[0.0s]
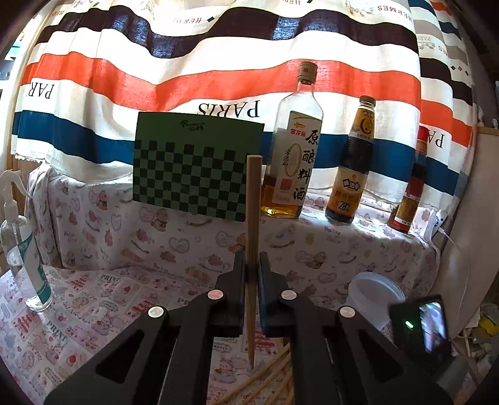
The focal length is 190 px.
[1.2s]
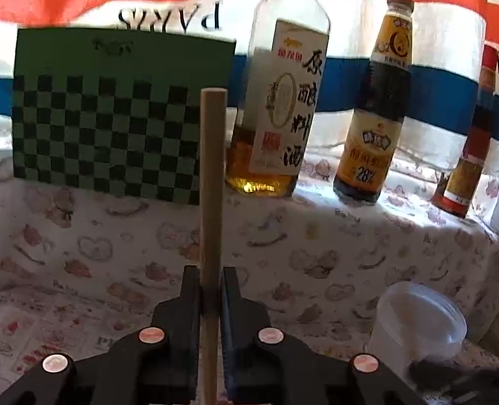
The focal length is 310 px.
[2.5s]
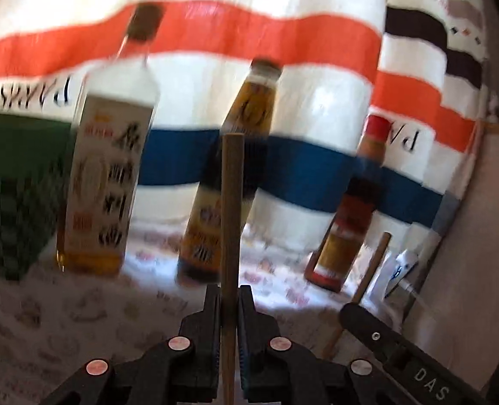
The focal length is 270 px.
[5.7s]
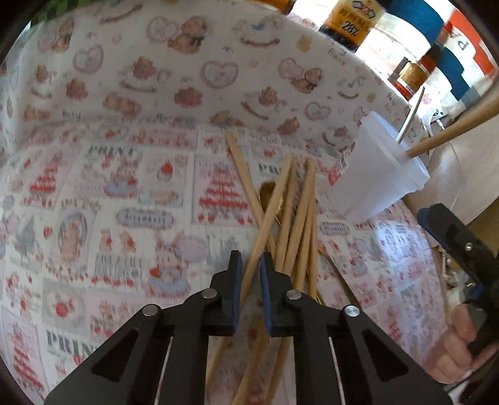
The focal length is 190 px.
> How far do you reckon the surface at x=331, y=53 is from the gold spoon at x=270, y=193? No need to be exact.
approximately 17 centimetres
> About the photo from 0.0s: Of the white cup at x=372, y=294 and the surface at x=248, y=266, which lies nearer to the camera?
the surface at x=248, y=266
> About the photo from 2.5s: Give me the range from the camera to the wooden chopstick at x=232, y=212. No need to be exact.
approximately 9 centimetres
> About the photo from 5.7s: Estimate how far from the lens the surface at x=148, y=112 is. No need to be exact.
approximately 17 centimetres
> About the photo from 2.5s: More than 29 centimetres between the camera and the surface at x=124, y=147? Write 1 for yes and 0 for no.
0
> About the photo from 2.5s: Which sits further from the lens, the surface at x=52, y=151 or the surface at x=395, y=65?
the surface at x=395, y=65
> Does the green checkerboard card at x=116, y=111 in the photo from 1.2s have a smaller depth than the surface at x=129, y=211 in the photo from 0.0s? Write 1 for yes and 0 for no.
1
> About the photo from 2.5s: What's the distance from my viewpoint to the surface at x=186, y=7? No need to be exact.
approximately 20 centimetres
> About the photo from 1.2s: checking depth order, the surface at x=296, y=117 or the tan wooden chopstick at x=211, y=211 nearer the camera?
the tan wooden chopstick at x=211, y=211
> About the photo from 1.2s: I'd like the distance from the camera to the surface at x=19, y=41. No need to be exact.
approximately 16 centimetres
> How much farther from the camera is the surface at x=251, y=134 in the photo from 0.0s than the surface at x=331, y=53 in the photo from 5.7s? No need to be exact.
8 centimetres
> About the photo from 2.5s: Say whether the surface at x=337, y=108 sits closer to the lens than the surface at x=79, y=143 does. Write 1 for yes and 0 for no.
0
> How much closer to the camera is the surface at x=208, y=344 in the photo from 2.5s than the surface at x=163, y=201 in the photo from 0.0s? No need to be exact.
18 centimetres
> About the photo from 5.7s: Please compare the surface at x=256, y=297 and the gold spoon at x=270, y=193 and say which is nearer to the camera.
the surface at x=256, y=297
